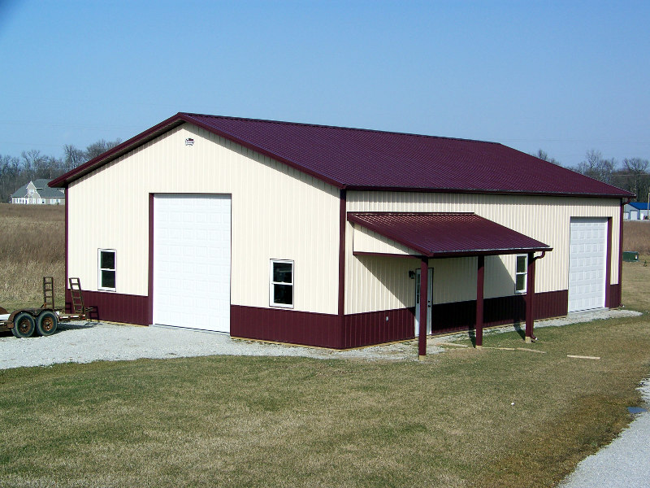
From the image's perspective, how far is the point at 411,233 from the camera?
696 inches

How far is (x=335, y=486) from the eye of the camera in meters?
8.64

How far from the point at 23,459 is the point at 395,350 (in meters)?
10.2

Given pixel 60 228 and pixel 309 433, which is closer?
pixel 309 433

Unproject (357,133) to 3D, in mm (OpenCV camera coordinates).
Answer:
(1024, -3514, 24922)

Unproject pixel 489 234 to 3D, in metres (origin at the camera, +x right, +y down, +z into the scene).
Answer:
(4.20, -0.24, 19.91)

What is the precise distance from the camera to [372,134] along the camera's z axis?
83.6ft

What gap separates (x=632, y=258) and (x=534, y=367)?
33.7 m

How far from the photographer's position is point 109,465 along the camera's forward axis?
30.2 ft

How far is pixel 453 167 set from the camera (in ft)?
77.5

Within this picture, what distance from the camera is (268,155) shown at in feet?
60.8

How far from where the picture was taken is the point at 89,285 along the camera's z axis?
74.7 feet

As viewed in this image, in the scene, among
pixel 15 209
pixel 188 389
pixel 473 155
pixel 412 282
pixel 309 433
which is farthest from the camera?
pixel 15 209

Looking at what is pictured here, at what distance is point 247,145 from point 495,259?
323 inches

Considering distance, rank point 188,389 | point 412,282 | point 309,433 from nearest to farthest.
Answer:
point 309,433 → point 188,389 → point 412,282

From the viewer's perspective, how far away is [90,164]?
22125 mm

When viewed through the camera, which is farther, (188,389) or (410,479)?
(188,389)

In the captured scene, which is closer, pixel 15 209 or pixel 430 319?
pixel 430 319

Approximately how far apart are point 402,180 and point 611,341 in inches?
264

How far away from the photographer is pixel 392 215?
18938 mm

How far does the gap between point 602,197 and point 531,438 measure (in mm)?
17704

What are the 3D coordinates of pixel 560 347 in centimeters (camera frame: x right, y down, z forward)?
(563, 248, 1867)

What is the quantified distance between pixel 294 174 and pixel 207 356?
470 cm
